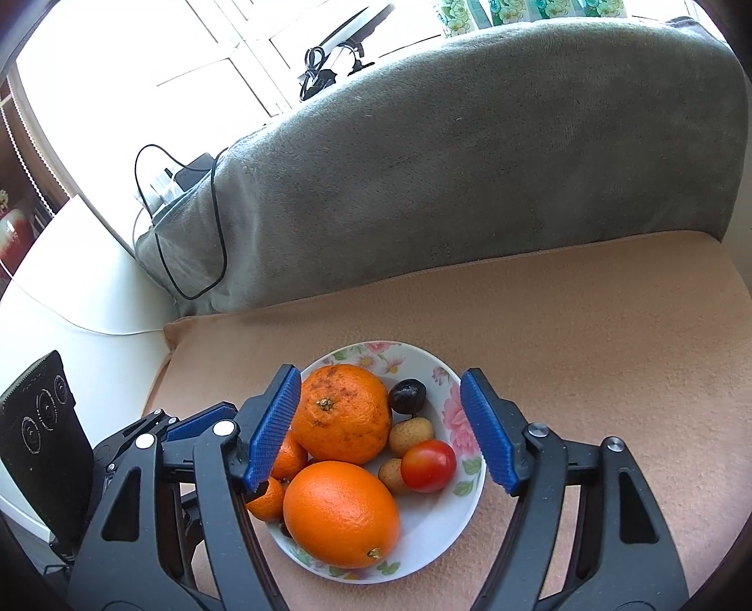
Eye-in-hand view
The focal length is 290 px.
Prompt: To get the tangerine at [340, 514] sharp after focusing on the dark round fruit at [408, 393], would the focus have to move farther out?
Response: no

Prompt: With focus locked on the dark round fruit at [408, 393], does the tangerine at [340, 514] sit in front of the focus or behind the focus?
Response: in front of the focus

